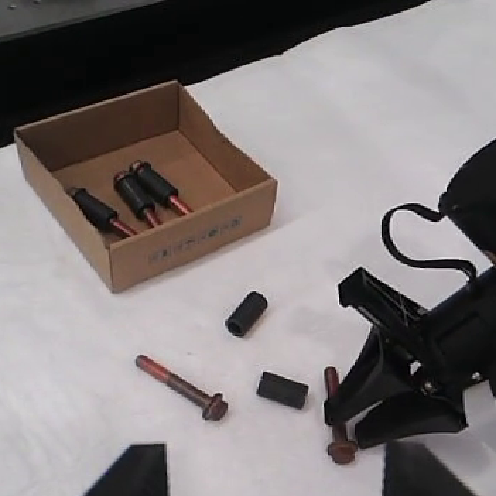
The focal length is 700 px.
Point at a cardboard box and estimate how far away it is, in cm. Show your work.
Position in the image: (191, 249)
Opposite edges: (54, 216), (229, 141)
Span in pixels = sqrt((229 - 54)^2 + (216 - 141)^2) = 190 px
Physical span: about 16.1 cm
Depth = focal length * physical span / span in pixels = 700 * 16.1 / 190 = 59.3 cm
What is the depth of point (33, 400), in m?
0.472
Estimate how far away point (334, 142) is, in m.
0.683
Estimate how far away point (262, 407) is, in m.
0.493
